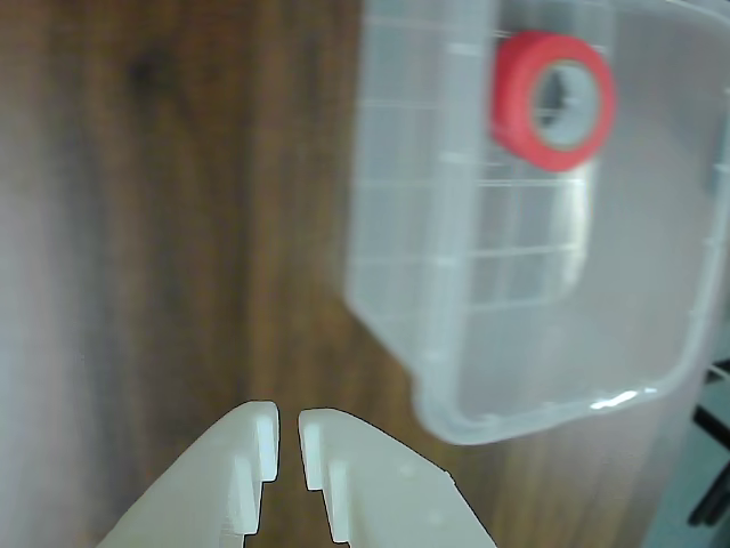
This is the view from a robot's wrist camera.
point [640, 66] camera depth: 253 millimetres.
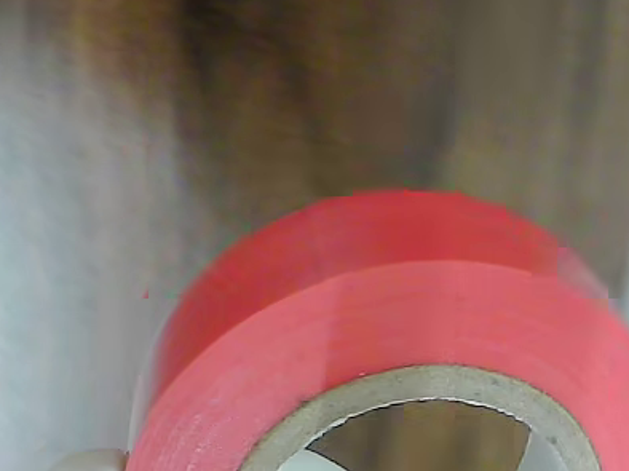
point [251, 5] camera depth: 179 millimetres.
